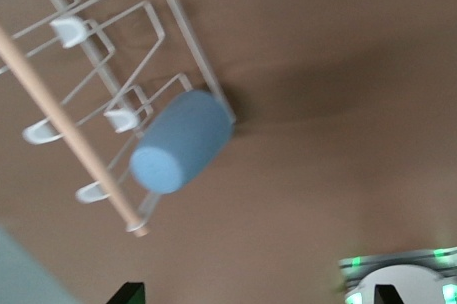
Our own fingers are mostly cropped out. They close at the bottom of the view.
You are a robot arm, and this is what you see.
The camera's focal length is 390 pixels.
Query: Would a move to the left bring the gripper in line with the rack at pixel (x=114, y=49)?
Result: Yes
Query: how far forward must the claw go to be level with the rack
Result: 31.0 cm
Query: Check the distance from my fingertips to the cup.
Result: 23.4 cm
